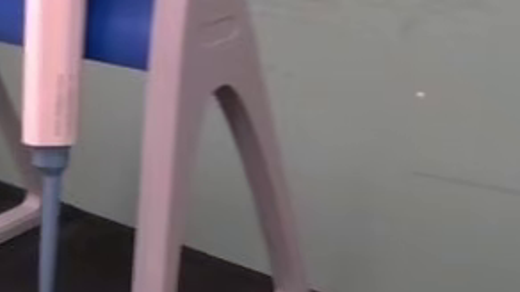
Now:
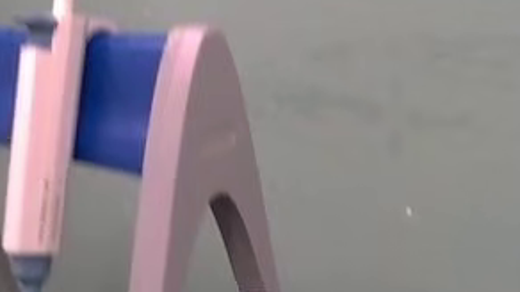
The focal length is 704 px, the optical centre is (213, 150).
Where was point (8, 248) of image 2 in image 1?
[27, 142]
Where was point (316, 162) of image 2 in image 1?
[327, 50]
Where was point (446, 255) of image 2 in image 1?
[454, 138]
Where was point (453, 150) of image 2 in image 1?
[463, 34]
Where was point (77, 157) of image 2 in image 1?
[88, 53]
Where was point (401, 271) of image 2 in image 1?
[411, 154]
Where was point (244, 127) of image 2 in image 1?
[245, 20]
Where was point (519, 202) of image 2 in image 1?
out of view
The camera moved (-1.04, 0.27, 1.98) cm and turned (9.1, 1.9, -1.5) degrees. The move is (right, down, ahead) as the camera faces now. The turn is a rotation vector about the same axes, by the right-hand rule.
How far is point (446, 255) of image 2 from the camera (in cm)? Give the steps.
Match in image 1: (454, 138)
Lens distortion: small
Corrected for the turn = (454, 138) rotated by (-9.1, -1.9, 1.5) degrees = (429, 256)
Parallax in x = 429 - 446 = -17 px
Pixels from centre = 429 - 213 = 216 px
Depth = (focal length * move right - pixels from centre * move ahead) / parallax = (704 * (-1.04) - 216 * 1.98) / (-17) = (-732.16 - 427.68) / (-17) = -1159.84 / (-17) = 68.2 cm
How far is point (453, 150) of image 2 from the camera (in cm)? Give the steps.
Match in image 1: (463, 34)
Lens distortion: small
Corrected for the turn = (463, 34) rotated by (-9.1, -1.9, 1.5) degrees = (435, 154)
Parallax in x = 435 - 453 = -18 px
Pixels from centre = 435 - 213 = 222 px
Depth = (focal length * move right - pixels from centre * move ahead) / parallax = (704 * (-1.04) - 222 * 1.98) / (-18) = (-732.16 - 439.56) / (-18) = -1171.72 / (-18) = 65.1 cm
